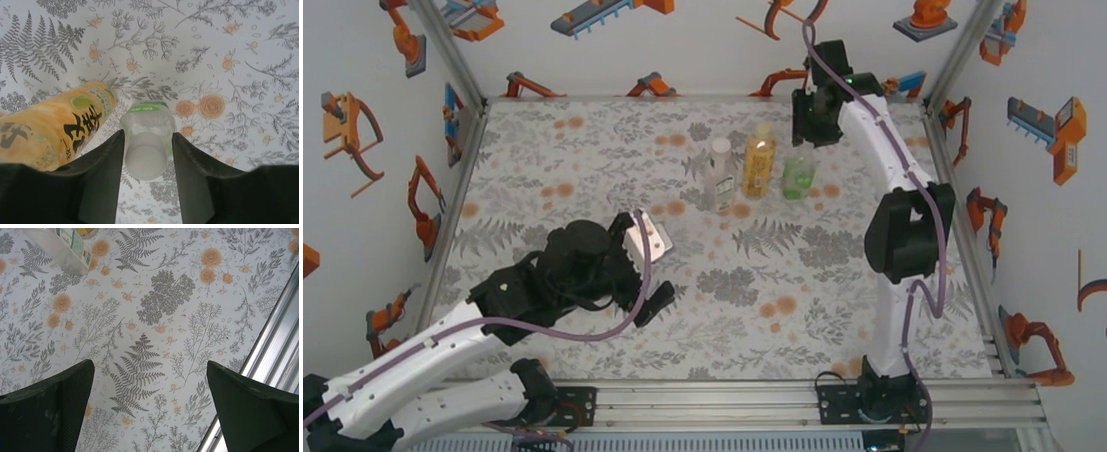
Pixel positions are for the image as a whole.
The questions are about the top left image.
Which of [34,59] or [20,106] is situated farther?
[20,106]

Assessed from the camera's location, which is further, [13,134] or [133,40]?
[133,40]

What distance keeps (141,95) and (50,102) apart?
0.15 m

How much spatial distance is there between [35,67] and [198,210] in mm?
311

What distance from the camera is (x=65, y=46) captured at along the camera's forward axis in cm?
27.2

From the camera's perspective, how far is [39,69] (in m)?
0.29

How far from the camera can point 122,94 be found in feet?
0.95

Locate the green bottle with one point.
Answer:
[148,122]

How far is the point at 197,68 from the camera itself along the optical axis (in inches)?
10.53

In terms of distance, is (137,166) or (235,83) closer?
(137,166)

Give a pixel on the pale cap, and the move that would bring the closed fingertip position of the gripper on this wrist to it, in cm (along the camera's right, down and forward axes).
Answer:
(145, 161), offset (-0.2, 2.2, 0.2)

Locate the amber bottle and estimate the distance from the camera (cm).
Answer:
(56,126), 13.8 cm

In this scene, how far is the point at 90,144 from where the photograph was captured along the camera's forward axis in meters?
0.32

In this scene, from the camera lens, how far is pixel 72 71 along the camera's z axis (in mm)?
283

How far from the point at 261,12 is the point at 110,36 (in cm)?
20.7

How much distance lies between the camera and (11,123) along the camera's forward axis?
0.404ft

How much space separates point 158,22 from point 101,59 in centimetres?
9.9

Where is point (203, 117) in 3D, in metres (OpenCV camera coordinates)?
(0.085, 0.010, 0.291)

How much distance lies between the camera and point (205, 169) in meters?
0.07

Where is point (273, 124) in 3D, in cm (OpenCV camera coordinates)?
(19.3, 2.1, 28.6)
